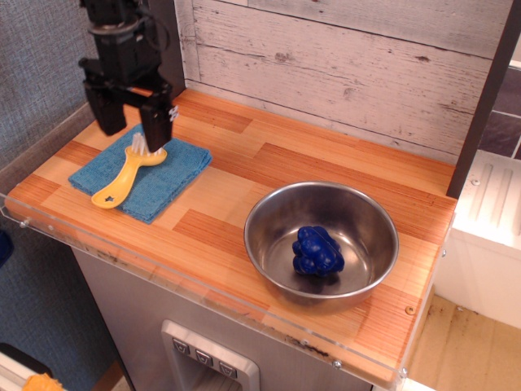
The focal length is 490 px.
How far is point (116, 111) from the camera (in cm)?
46.8
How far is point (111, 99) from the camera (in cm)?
45.7
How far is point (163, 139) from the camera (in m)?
0.45
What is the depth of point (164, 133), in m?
0.45
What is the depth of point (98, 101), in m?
0.45
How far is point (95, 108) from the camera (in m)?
0.45
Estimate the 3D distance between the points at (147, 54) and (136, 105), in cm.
4.5
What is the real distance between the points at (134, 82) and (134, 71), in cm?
1.1
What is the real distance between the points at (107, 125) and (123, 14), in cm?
11.9
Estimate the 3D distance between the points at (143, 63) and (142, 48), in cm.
1.3
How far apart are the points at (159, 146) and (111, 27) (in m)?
0.11
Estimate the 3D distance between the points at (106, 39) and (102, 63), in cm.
2.6
